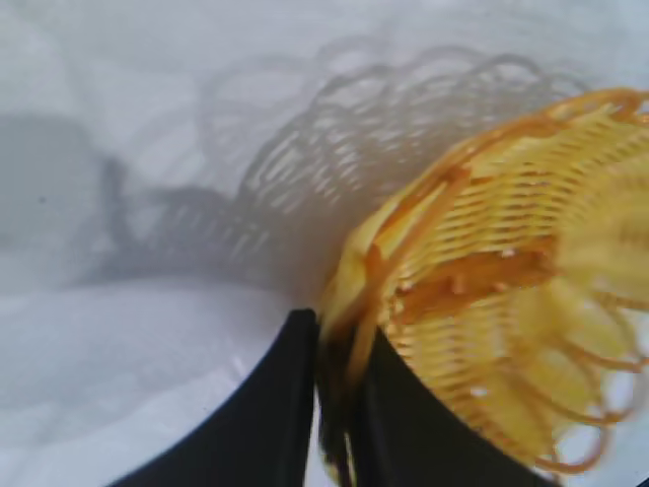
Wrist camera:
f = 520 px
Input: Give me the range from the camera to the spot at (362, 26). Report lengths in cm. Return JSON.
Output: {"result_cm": 14.1}
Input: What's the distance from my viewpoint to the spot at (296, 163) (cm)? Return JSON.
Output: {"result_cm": 14.9}
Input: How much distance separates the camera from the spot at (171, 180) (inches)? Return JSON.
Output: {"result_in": 5.3}
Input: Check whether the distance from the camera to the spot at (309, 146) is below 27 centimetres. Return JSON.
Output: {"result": true}
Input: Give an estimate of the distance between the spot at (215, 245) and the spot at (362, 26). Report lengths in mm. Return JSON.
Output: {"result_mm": 72}
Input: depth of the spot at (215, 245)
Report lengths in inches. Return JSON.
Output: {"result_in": 5.8}
